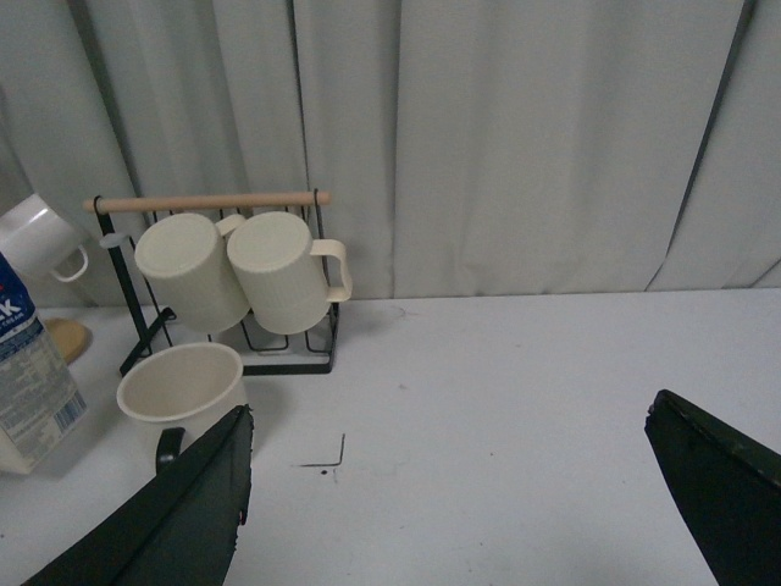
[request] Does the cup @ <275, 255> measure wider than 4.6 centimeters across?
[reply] Yes
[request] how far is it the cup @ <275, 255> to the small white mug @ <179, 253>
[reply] 8.4 centimeters
